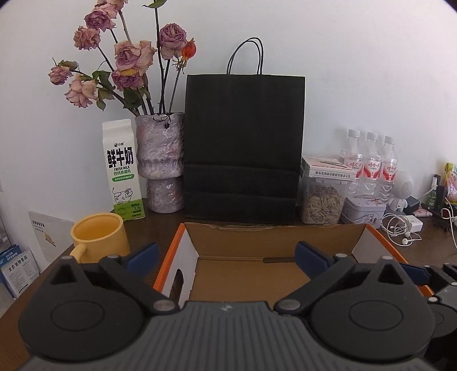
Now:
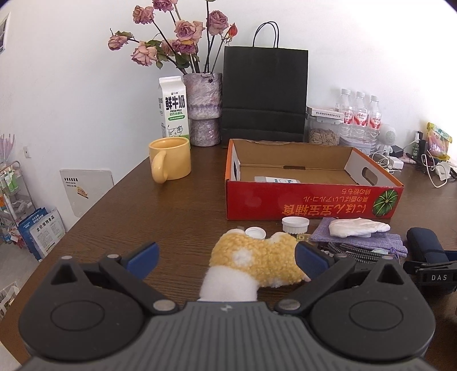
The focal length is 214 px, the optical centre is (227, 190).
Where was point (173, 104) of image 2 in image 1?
[118, 160]
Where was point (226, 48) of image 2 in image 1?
[189, 77]
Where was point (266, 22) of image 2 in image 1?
[247, 40]
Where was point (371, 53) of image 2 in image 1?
[385, 79]
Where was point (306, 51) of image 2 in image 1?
[302, 79]
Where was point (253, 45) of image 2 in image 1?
[228, 71]
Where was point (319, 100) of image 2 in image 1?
[319, 146]
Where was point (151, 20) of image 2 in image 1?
[95, 44]
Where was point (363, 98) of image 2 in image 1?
[376, 141]
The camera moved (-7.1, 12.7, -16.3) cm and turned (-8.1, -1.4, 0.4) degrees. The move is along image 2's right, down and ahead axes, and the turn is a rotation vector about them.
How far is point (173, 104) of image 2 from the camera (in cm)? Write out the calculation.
Same point in image 1: (118, 160)
Lens distortion: too large to triangulate
Depth by eye ≈ 57.2 cm
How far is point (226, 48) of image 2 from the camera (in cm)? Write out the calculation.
Same point in image 1: (189, 77)
Lens distortion: too large to triangulate
Depth by eye ≈ 53.3 cm
